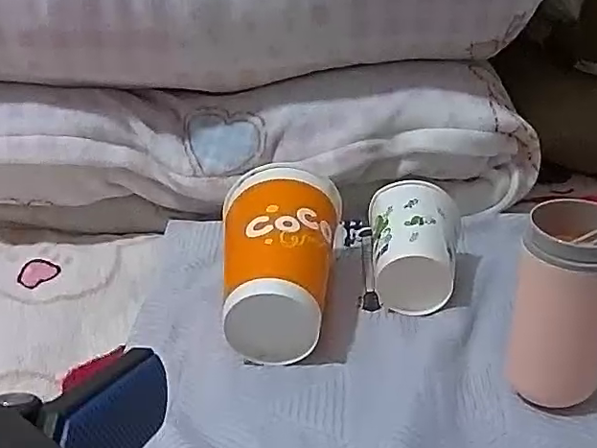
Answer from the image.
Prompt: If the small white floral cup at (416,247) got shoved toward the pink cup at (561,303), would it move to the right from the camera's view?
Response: yes

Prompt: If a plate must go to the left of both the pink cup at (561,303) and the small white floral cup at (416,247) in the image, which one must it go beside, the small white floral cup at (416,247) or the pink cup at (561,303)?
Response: the small white floral cup

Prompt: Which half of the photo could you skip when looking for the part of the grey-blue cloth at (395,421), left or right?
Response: left

